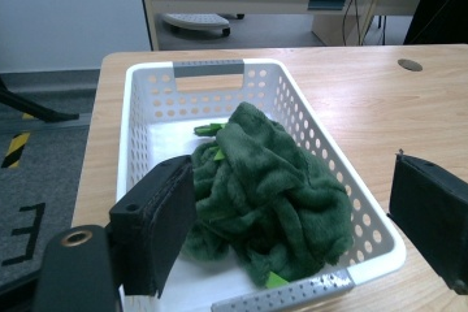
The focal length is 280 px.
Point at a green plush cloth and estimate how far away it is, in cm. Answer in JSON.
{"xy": [274, 202], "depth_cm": 20.9}
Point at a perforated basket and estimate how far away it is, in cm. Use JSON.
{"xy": [165, 109], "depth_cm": 33.4}
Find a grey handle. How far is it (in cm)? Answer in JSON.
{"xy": [198, 68], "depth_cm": 31.2}
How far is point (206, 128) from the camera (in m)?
0.308
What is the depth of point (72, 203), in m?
0.924
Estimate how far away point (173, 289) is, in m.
0.216
